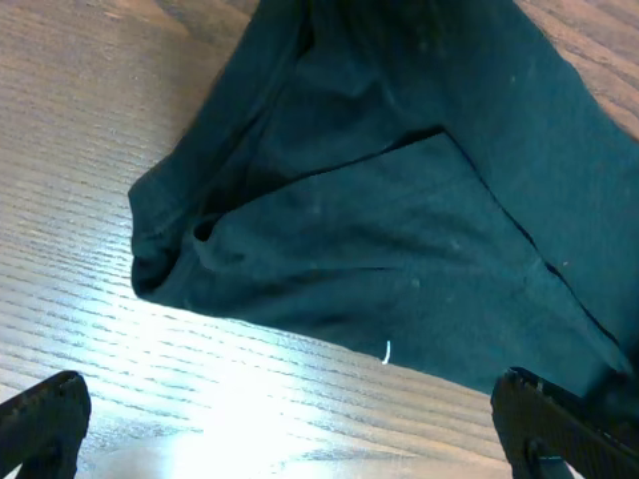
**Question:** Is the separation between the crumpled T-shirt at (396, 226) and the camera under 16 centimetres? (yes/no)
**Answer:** No.

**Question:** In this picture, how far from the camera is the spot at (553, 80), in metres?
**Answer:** 0.215

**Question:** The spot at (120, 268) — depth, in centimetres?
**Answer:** 19.6

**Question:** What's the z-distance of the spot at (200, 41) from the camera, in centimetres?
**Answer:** 18.2

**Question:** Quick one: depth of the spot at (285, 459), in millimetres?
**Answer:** 235

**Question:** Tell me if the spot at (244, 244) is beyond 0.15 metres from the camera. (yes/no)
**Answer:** Yes.

